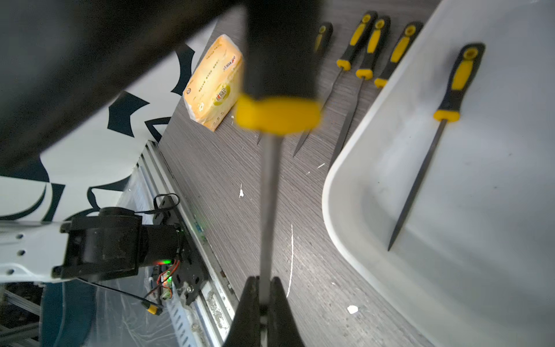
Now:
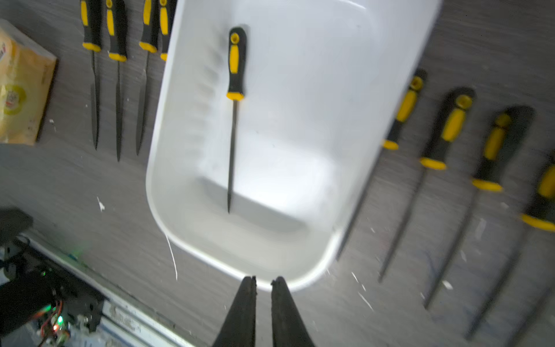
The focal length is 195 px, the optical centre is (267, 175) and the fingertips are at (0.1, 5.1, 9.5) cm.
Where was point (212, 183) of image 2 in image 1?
[375, 202]
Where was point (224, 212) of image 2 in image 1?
[382, 247]
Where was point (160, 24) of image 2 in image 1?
[367, 45]
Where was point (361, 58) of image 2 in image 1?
out of view
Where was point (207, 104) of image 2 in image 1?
[403, 122]
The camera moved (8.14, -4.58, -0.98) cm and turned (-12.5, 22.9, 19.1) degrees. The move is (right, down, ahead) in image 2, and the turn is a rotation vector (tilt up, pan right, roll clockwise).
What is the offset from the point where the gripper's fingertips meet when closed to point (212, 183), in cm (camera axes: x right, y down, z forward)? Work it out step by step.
Match in image 1: (375, 202)
Lens distortion: small
Corrected for the turn = (375, 202) rotated by (12.5, -22.9, -19.1) degrees = (285, 138)
Disparity in x = 285 - 212 = 73 px
Pixels from centre = 285 - 267 = 18 px
Depth = (focal length * move right - pixels from centre * move ahead) / disparity = (195 * 8.14 - 18 * (-0.98)) / 73 = (1587.3 - (-17.64)) / 73 = 1604.94 / 73 = 22.0 cm
Right of the camera = (x - centre x) * depth / focal length = (212 - 267) * 22.0 / 195 = -6.2 cm
Down from the camera = (y - centre y) * depth / focal length = (183 - 175) * 22.0 / 195 = 0.9 cm
Offset = (right, down, depth) - fingertips = (-6.2, 0.9, 22.0) - (0.1, 5.1, 9.5) = (-6.3, -4.2, 12.5) cm
Between the fingers? no
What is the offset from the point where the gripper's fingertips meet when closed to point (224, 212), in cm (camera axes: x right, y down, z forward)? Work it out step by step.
Match in image 1: (382, 247)
Lens distortion: small
Corrected for the turn = (382, 247) rotated by (12.5, -22.9, -19.1) degrees = (299, 173)
Disparity in x = 299 - 224 = 75 px
Pixels from centre = 299 - 267 = 32 px
Depth = (focal length * move right - pixels from centre * move ahead) / disparity = (195 * 8.14 - 32 * (-0.98)) / 75 = (1587.3 - (-31.36)) / 75 = 1618.66 / 75 = 21.6 cm
Right of the camera ≈ -4.7 cm
Down from the camera ≈ 3.9 cm
Offset = (right, down, depth) - fingertips = (-4.7, 3.9, 21.6) - (0.1, 5.1, 9.5) = (-4.8, -1.2, 12.1) cm
Between the fingers? no
